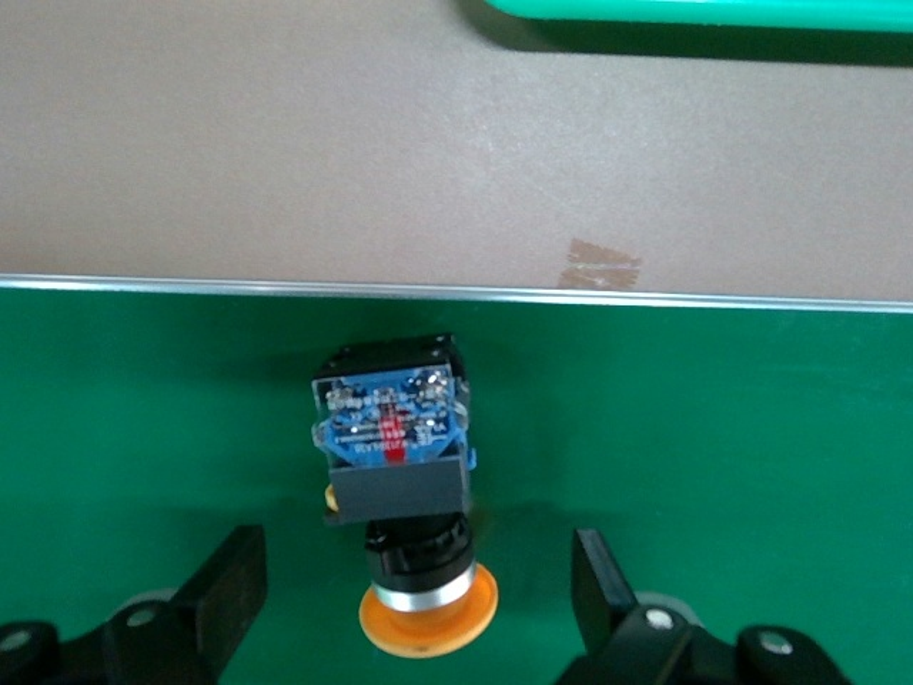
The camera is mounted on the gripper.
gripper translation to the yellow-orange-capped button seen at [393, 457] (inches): 0.2 to the left, 1.4 up and 1.1 back
